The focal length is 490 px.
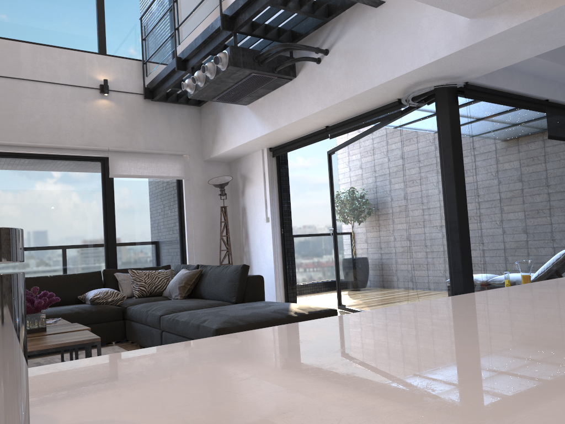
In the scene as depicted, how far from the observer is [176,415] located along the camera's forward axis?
1.10ft

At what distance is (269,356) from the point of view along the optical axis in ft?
1.65

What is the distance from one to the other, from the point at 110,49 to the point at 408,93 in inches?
154

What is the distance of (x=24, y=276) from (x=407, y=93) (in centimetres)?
420

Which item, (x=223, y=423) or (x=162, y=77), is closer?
(x=223, y=423)

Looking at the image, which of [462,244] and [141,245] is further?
[141,245]

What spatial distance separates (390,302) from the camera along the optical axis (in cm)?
502

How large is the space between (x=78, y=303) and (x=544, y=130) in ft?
16.5

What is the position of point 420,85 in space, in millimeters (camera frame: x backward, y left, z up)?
(-3963, -1120, 1082)

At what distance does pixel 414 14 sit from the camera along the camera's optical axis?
3.56m

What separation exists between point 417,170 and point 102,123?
12.4 ft

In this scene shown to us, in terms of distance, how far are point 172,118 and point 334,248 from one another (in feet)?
8.91

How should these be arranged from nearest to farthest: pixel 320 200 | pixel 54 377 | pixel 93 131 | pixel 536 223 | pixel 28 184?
pixel 54 377, pixel 536 223, pixel 28 184, pixel 93 131, pixel 320 200

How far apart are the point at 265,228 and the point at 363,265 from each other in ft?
4.28

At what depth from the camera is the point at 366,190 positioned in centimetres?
542

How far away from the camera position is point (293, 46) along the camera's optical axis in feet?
13.8

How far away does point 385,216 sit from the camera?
5030mm

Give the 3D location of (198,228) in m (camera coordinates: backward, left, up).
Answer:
(-6.51, 1.12, -0.12)

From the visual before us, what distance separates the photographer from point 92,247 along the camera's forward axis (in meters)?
5.82

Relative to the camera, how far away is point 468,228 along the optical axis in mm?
3944

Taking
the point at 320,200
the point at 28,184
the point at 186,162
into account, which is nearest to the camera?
the point at 28,184

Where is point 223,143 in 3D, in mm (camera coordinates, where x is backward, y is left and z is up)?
(-6124, 742, 954)
